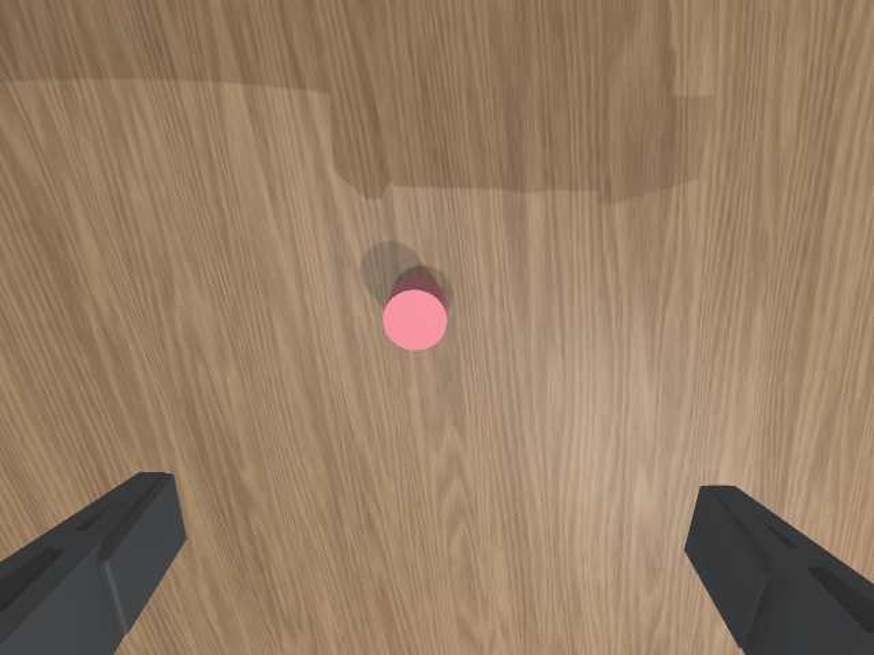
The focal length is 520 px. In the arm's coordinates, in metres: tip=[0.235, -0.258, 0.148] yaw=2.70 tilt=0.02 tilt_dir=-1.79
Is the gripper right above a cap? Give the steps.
Cap: pixel (415, 314)
Going straight down, the gripper lands at: (442, 275)
Error right in the picture ≈ -0.011 m
Error up in the picture ≈ -0.012 m
Picture right, in the arm's axes = (cos(yaw), sin(yaw)) = (cos(2.70), sin(2.70)) = (-0.904, 0.427)
Picture up, in the arm's axes = (-sin(yaw), cos(yaw)) = (-0.427, -0.904)
Move = error right * picture right + error up * picture up = -0.011 * (-0.904, 0.427) + (-0.012) * (-0.427, -0.904) = (0.015, 0.006) m
New position = tip + move = (0.235, -0.258) + (0.015, 0.006) = (0.250, -0.252) m
Distance to move = sqrt(0.015^2 + 0.006^2) = 0.016 m
Lined up (within 0.02 m)? 0.016 < 0.02, so yes
